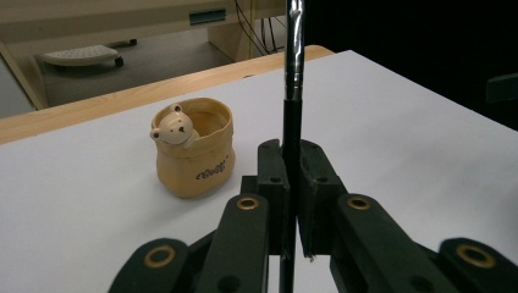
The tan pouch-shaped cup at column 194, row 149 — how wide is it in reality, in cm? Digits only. 7.1
